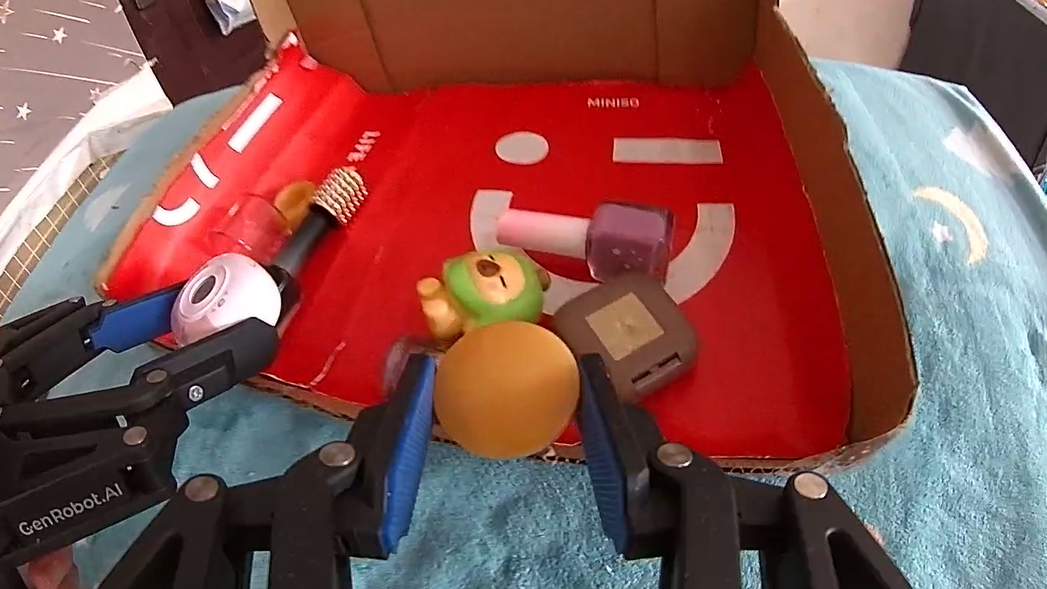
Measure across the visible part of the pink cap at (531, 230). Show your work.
Actual span ~ 4.1 cm
Edges: (497, 225), (586, 239)
Apparent span = sqrt((586 - 497)**2 + (239 - 225)**2) = 90 px
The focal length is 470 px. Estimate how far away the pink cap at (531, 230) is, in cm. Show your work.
Depth = focal length * actual span / apparent span = 470 * 4.1 / 90 = 21.4 cm
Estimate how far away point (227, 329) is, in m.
0.133
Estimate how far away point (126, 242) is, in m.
0.209
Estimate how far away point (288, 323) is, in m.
0.222
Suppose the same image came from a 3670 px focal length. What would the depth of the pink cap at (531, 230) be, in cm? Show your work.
Depth = focal length * actual span / apparent span = 3670 * 4.1 / 90 = 167.2 cm
